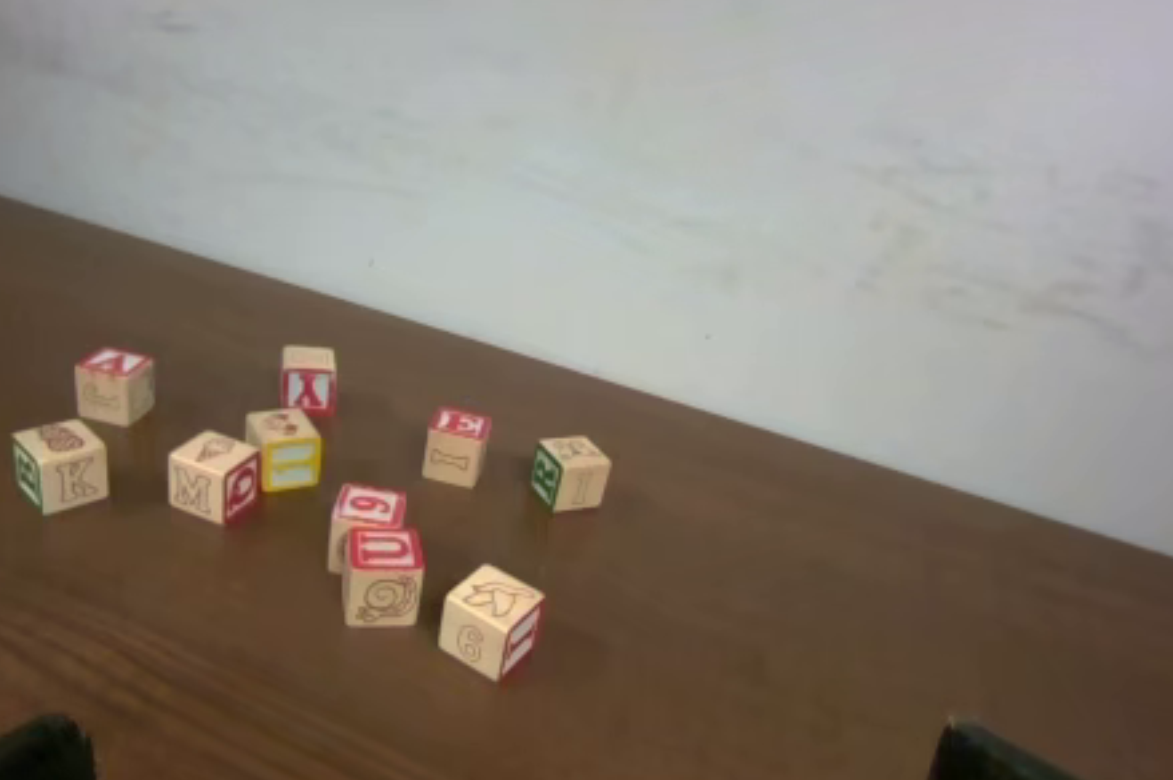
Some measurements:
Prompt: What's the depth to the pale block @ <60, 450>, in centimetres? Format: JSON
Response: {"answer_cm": 39.0}

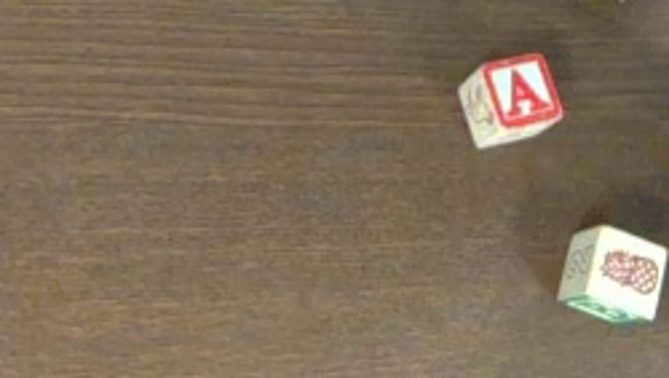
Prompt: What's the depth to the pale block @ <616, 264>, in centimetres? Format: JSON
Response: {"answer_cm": 35.4}

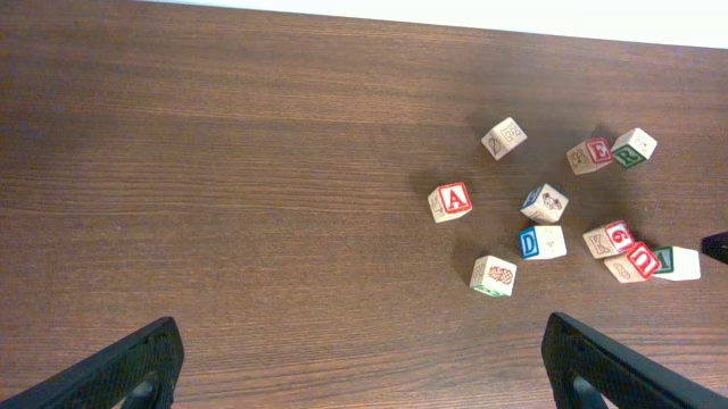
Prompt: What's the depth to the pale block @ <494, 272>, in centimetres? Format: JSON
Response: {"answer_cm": 35.3}

